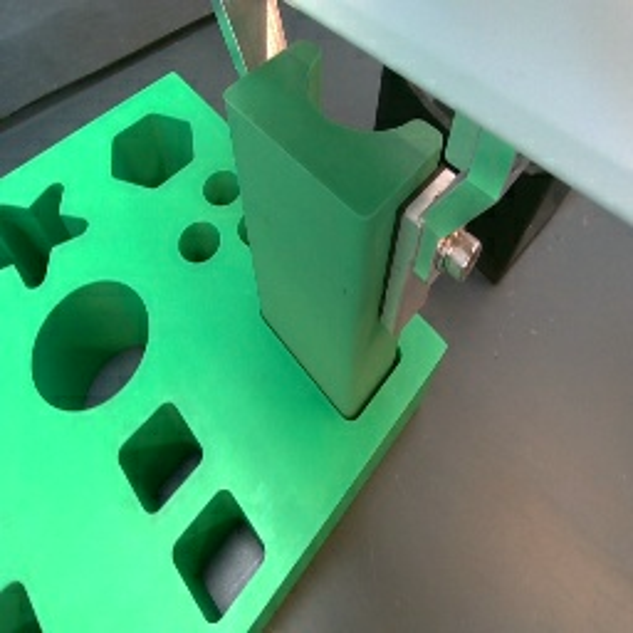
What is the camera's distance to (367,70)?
35.8cm

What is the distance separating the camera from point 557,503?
20.2 centimetres

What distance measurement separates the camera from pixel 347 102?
0.337m

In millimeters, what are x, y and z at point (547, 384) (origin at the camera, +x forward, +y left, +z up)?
(230, -143, -29)

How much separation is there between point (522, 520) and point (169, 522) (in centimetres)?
17.2

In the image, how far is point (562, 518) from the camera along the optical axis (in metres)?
0.199

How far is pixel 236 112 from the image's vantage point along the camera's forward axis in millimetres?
123

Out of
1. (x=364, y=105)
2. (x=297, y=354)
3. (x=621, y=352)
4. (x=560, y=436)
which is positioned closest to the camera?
(x=297, y=354)

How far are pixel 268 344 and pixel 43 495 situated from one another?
101 mm

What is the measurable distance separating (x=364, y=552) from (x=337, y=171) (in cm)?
14.4

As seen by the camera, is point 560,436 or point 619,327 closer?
point 560,436

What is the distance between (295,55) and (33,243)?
7.59 inches

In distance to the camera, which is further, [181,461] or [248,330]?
[181,461]

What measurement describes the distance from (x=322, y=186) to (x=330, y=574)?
0.144 meters

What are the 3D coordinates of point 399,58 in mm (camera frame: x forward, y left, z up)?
(75, -18, 38)

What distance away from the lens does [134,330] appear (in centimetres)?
22.3

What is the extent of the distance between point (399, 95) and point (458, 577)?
21.6 cm

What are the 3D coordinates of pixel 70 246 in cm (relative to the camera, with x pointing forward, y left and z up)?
(20.2, 12.6, 2.9)

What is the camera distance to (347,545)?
0.192 meters

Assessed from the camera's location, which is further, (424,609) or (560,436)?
(560,436)

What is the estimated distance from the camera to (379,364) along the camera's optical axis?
0.167 meters

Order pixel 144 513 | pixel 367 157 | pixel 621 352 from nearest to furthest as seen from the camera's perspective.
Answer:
pixel 367 157 → pixel 144 513 → pixel 621 352

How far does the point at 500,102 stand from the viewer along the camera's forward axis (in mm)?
66
